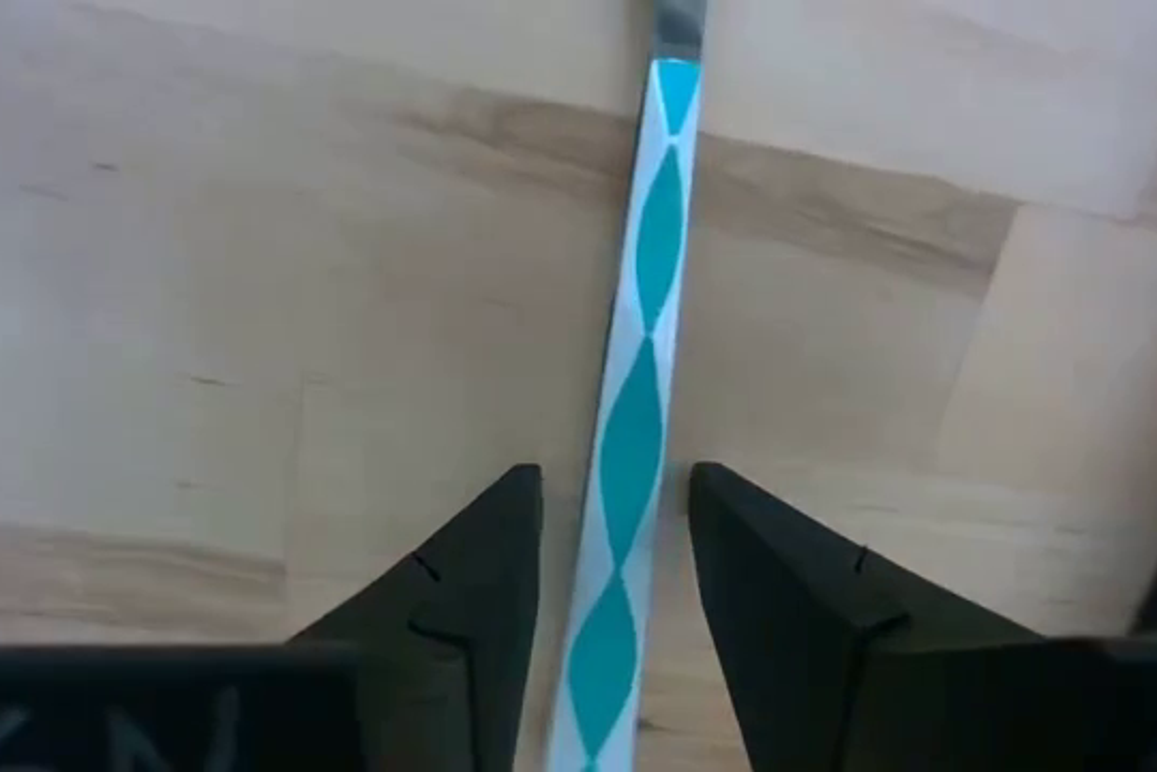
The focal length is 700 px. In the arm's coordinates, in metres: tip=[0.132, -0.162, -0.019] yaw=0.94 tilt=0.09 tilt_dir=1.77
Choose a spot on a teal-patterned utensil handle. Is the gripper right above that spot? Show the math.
Teal-patterned utensil handle: pixel (637, 408)
Spot straight below the gripper: (634, 503)
Offset right in the image: about -0.002 m
Offset up in the image: about 0.018 m
Image right, in the arm's axes = (cos(yaw), sin(yaw)) = (cos(0.94), sin(0.94)) = (0.590, 0.808)
Image up, in the arm's axes = (-sin(yaw), cos(yaw)) = (-0.808, 0.590)
Move = offset right * image right + offset up * image up = -0.002 * (0.590, 0.808) + 0.018 * (-0.808, 0.590) = (-0.016, 0.009) m
Goal = tip + move = (0.132, -0.162) + (-0.016, 0.009) = (0.116, -0.153) m
Length of the move = sqrt((-0.016)^2 + 0.009^2) = 0.018 m
Lined up (within 0.02 m)? 0.018 < 0.02, so yes
